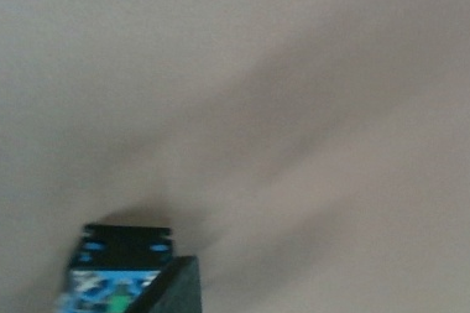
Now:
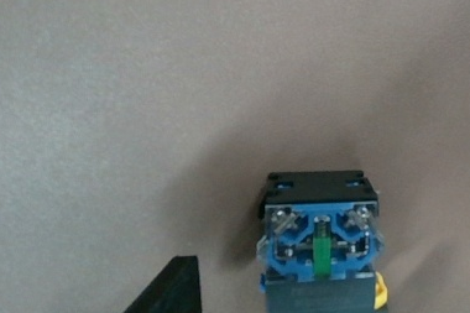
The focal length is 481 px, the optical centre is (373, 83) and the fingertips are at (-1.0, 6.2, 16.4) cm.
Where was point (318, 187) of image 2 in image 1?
[124, 250]
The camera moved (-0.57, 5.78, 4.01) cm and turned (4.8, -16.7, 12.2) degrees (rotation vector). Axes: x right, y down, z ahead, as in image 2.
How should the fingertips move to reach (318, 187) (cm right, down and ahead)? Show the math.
Same point in image 1: (124, 250)
Lens distortion: small
Corrected for the turn = (124, 250) rotated by (-4.8, 16.7, -12.2) degrees = (317, 312)
Parallax in y = 312 − 187 = 125 px
Pixels from centre = 312 − 83 = 229 px
Depth = (focal length × move down − pixels from centre × move ahead) ÷ parallax = (481 × 5.78 − 229 × 4.01) ÷ 125 = (2780.18 − 918.29) ÷ 125 = 1861.89 ÷ 125 = 14.9 cm
Right of the camera = (x − centre x) × depth ÷ focal length = (318 − 373) × 14.9 ÷ 481 = -1.7 cm
Down from the camera = (y − centre y) × depth ÷ focal length = (187 − 83) × 14.9 ÷ 481 = 3.2 cm
From the fingertips = (right, down, depth) − fingertips = (-1.7, 3.2, 14.9) − (-1.0, 6.2, 16.4) = (-0.7, -3.0, -1.5) cm
Would the fingertips close on that exact spot? no
